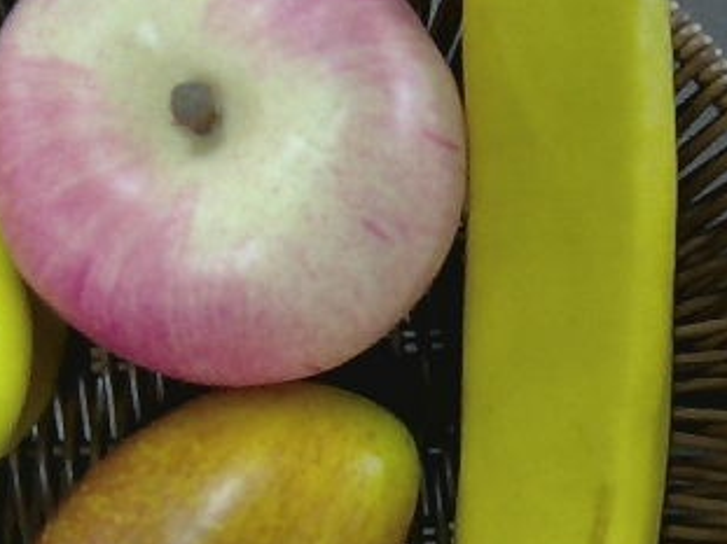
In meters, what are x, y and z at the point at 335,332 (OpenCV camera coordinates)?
(-0.004, 0.010, 0.177)

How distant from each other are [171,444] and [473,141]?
73 mm

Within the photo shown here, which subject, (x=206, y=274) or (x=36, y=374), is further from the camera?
(x=36, y=374)

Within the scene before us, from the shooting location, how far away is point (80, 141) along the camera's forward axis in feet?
0.563

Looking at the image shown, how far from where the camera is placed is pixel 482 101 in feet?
0.605

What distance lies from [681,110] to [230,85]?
0.090 meters

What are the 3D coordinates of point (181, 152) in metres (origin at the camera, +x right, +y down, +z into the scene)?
(-0.027, -0.018, 0.169)

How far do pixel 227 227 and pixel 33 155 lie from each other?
3.3 centimetres

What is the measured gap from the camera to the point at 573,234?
17.5 cm

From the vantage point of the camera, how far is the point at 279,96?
0.556 feet

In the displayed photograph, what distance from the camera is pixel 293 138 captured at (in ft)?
0.552

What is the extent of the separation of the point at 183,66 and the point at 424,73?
1.50 inches

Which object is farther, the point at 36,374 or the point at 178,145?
the point at 36,374

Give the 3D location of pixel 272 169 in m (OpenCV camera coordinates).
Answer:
(-0.014, -0.015, 0.167)

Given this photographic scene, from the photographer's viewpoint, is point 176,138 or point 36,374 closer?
point 176,138

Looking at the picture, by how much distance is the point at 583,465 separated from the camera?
173 millimetres

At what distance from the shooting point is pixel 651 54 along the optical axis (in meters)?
0.176

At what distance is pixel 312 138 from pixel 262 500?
2.32 inches

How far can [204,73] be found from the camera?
0.562 feet

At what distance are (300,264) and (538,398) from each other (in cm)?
4.5

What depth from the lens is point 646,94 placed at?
17.5 cm
